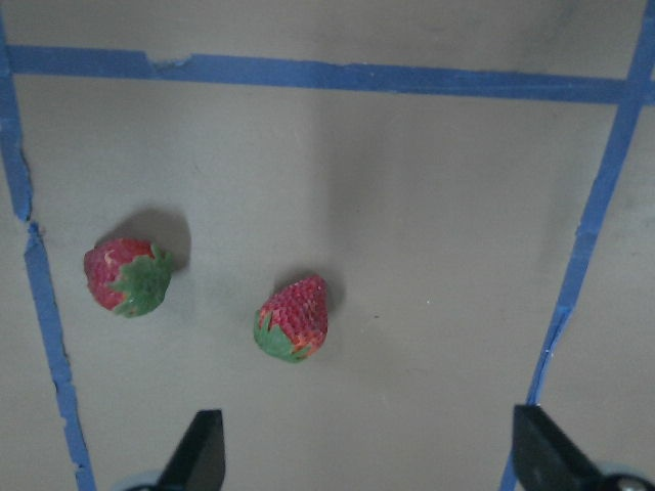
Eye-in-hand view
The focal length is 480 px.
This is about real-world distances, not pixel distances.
The distance separating pixel column 261, row 40 and pixel column 18, row 317 is roughly 16 centimeters.
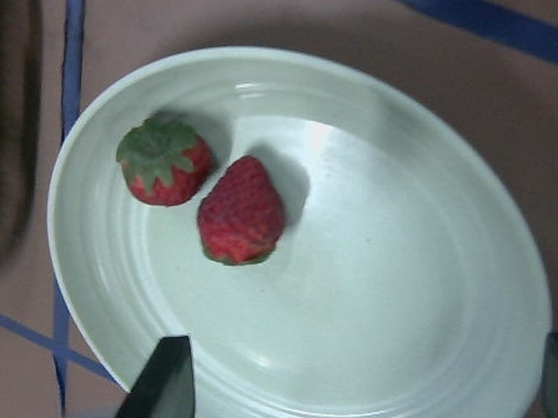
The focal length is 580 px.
The distance separating pixel column 313, row 161 and pixel column 456, row 145 is roughly 6 centimeters.
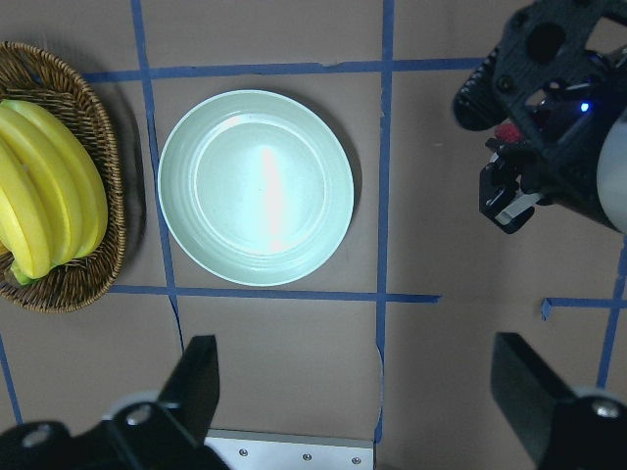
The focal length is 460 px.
The distance separating pixel column 145, row 281 and pixel column 460, row 24 is roughly 42 centimeters.
